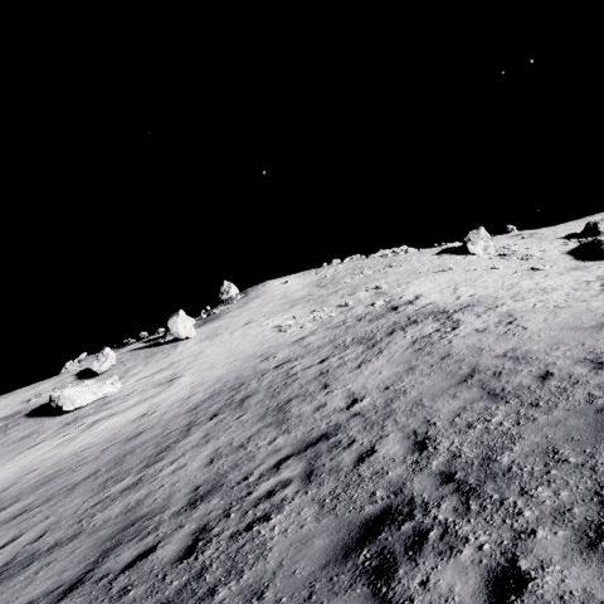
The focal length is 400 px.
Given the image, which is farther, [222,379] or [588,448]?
[222,379]

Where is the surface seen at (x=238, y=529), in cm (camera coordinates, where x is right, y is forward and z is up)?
(-101, 630, -365)

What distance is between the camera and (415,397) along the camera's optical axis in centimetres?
955

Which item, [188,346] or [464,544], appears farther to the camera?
[188,346]

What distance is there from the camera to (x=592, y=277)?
75.6 feet

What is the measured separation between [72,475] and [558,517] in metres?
14.7

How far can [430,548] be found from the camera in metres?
4.12

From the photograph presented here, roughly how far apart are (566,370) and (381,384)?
485 centimetres

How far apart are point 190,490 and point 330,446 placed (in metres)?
3.37

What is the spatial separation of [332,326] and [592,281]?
1499cm

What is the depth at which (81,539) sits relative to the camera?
28.0 ft

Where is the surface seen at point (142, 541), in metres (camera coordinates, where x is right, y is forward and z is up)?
(-2.86, 7.20, -4.35)

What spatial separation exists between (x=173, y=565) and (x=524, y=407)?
6359 mm

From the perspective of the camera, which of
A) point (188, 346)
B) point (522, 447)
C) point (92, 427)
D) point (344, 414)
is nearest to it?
point (522, 447)

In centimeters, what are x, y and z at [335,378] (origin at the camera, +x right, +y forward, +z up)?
(118, 1381, -270)

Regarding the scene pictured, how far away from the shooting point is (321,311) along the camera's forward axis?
1322 inches

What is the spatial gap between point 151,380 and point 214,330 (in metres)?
10.8

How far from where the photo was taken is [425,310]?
2237cm

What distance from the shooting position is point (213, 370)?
76.8 feet

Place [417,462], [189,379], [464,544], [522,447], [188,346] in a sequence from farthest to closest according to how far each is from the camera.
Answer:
[188,346], [189,379], [417,462], [522,447], [464,544]

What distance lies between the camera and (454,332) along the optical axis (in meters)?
14.6

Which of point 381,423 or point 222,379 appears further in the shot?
point 222,379

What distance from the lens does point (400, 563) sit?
4.07 meters
